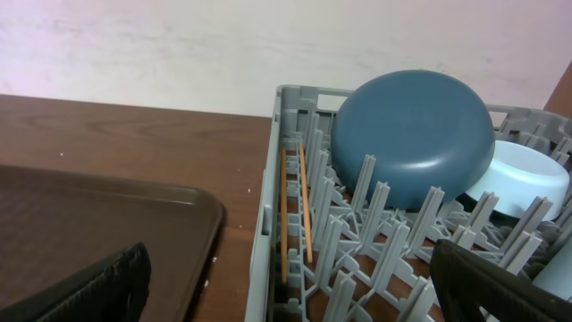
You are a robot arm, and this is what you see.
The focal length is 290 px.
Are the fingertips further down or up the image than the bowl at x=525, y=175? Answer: down
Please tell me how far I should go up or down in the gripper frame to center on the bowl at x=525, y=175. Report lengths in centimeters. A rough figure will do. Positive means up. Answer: -7
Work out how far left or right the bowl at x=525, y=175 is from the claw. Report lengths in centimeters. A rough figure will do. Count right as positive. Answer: 26
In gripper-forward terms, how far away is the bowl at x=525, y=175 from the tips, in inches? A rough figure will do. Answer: 8
